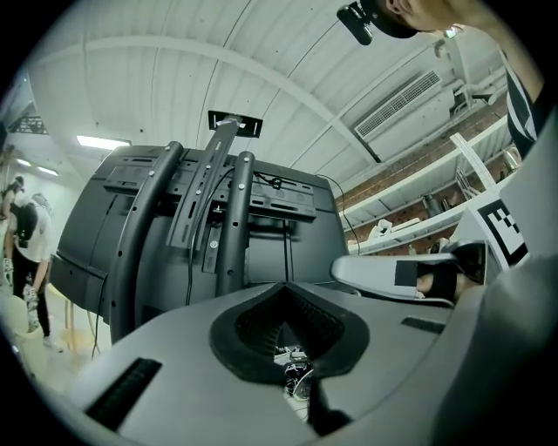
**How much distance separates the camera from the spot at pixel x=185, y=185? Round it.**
I'd estimate 0.3 metres.

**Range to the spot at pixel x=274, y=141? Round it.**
Its depth is about 1.7 metres.

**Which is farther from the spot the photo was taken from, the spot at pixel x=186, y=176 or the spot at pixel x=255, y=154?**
The spot at pixel x=255, y=154 is farther.

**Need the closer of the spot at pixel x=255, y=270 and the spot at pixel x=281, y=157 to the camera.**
The spot at pixel x=255, y=270, by the look of it.

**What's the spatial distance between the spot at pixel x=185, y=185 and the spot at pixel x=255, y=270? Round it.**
Approximately 0.3 metres.

